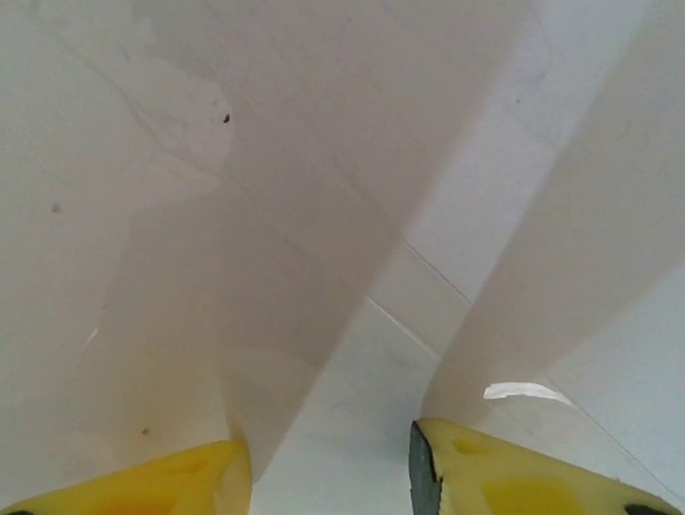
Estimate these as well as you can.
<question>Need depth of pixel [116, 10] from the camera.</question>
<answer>65 millimetres</answer>
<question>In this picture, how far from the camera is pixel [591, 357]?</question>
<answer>95 millimetres</answer>
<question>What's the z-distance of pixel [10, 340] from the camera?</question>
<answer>80 millimetres</answer>
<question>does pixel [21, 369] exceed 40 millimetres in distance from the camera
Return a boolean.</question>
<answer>true</answer>
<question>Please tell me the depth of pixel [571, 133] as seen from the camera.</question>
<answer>79 millimetres</answer>
